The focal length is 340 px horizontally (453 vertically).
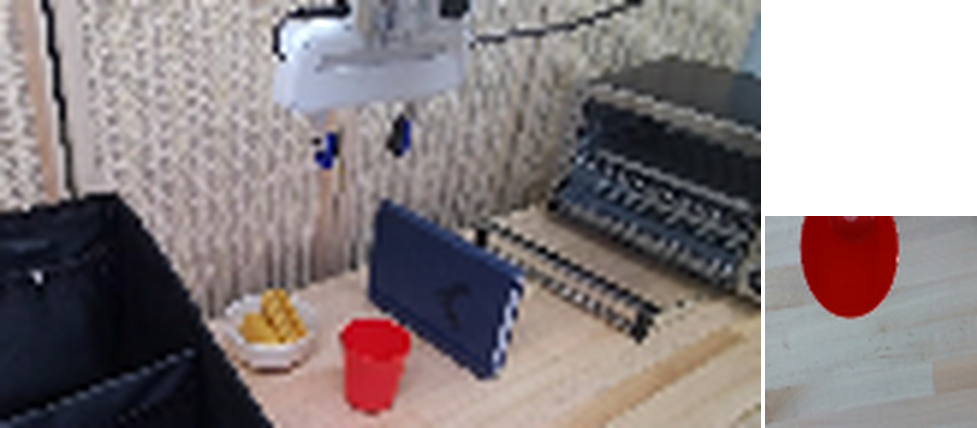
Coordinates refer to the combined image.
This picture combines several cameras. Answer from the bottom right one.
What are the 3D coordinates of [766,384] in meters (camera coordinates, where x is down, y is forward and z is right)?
(0.054, 0.395, -0.120)

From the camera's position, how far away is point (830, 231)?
1.077 feet

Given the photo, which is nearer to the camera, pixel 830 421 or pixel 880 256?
pixel 880 256

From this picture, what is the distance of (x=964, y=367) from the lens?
0.391 metres

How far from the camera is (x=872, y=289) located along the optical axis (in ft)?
0.920

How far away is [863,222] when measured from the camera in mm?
334

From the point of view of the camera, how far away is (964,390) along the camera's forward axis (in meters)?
0.402

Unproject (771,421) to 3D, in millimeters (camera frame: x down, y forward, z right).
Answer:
(89, 412, -119)

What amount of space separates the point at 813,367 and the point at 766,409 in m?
0.073

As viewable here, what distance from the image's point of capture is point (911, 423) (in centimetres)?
41.7

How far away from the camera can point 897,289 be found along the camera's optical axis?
0.358 m

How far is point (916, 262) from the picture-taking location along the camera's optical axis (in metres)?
0.348

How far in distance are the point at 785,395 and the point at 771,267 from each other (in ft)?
0.389

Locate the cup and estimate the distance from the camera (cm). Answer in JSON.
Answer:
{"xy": [849, 250], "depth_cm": 32.6}

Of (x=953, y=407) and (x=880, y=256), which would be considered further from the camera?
(x=953, y=407)

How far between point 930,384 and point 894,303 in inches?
3.48

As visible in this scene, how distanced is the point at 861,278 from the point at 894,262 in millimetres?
42
